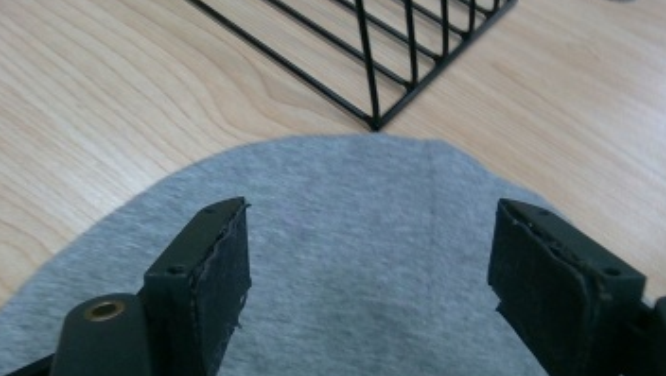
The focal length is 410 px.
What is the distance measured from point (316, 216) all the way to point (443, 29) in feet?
0.407

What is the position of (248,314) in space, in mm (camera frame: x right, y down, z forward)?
(-28, 42, 134)

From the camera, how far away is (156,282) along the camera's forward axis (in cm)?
6.5

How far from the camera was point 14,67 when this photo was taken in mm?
179

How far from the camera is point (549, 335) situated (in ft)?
0.253

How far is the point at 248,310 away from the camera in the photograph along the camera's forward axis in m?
0.135

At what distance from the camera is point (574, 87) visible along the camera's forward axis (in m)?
0.231

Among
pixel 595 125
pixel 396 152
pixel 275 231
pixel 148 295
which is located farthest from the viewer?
pixel 595 125

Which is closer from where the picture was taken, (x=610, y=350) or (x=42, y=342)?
(x=610, y=350)

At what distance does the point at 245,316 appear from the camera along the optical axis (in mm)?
134

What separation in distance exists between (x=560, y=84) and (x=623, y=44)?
2.92 inches

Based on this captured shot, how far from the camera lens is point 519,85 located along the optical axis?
0.225 meters

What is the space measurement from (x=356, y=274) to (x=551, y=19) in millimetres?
228

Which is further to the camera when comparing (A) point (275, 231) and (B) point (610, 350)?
(A) point (275, 231)

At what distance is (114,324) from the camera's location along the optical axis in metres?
0.061

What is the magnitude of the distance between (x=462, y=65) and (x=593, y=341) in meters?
0.188

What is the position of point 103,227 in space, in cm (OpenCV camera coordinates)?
(-7.6, 1.3, 13.6)
